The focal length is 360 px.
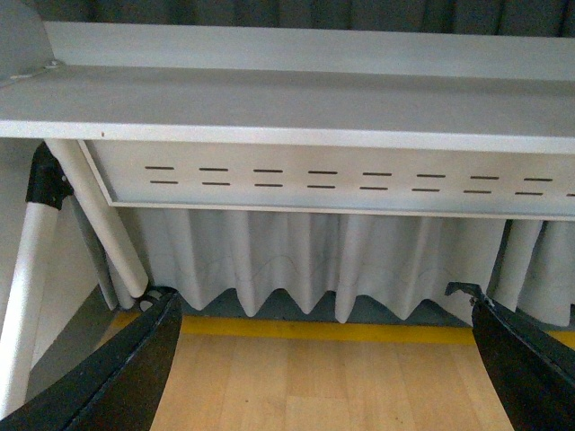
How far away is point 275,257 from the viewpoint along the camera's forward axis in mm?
799

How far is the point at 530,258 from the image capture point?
2.404 ft

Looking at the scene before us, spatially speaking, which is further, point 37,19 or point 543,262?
point 543,262

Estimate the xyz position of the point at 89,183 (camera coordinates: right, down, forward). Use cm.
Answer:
(-32.3, -6.1, 58.2)

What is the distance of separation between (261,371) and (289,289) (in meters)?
0.185

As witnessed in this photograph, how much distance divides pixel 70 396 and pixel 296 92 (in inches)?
19.83

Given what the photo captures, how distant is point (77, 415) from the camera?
60 millimetres

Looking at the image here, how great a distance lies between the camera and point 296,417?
0.659 metres

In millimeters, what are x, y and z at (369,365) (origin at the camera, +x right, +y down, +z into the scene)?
(175, 306, 757)

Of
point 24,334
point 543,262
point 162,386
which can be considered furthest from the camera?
point 543,262

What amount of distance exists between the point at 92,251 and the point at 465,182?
0.729 meters

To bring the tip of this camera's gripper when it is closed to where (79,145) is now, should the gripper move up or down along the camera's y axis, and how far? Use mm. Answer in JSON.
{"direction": "up", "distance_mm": 134}

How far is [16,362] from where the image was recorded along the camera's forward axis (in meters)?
0.458

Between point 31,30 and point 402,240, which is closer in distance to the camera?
point 31,30

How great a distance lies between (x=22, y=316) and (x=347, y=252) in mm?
547

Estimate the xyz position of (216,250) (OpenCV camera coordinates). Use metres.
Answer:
(-0.155, 0.065, 0.794)

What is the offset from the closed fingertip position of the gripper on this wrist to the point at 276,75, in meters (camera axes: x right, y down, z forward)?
(-0.026, -0.251, 0.465)

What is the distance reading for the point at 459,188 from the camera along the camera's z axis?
0.603 m

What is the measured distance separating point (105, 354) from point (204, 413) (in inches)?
26.94

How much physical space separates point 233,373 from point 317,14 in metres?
0.688

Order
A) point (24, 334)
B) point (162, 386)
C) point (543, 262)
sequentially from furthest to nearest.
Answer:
point (543, 262) > point (24, 334) > point (162, 386)

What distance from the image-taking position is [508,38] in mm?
540

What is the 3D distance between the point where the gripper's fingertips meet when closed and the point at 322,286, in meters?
0.740

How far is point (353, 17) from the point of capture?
23.21 inches

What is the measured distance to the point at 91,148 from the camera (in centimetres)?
54.6

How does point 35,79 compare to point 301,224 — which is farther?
point 301,224

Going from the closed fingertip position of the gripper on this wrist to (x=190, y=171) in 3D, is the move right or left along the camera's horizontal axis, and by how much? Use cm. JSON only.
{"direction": "left", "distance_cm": 16.9}
